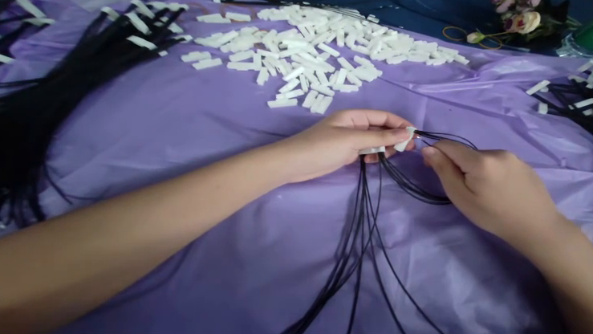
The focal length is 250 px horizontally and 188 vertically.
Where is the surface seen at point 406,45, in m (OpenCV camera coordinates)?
(0.148, -0.226, 0.302)

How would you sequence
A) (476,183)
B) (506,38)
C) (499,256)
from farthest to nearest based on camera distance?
(506,38)
(499,256)
(476,183)

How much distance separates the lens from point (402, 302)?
20.7 centimetres

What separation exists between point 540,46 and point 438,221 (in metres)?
0.401

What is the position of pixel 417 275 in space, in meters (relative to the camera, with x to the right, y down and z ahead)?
(0.098, 0.117, 0.209)

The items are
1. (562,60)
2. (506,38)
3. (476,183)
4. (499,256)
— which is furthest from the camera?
(506,38)

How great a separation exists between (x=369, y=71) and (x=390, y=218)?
232 millimetres

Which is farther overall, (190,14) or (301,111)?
(190,14)

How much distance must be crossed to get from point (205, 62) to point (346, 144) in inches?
9.13

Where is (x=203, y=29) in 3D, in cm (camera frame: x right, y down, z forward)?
(-11.8, -23.3, 33.6)

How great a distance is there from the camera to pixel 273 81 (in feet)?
0.996

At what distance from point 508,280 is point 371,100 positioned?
0.876ft

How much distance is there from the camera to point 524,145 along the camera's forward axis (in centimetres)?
23.3

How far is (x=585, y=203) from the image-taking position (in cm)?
20.2

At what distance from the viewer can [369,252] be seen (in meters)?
0.220

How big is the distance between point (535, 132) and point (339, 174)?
0.244 metres

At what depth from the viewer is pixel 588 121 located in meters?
0.230

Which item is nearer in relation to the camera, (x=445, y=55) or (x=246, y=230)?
(x=246, y=230)

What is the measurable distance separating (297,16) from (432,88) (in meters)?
0.235

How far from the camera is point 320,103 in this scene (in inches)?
11.12

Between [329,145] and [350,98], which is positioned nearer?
[329,145]

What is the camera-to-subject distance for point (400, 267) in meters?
0.213

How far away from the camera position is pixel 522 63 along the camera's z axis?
10.28 inches
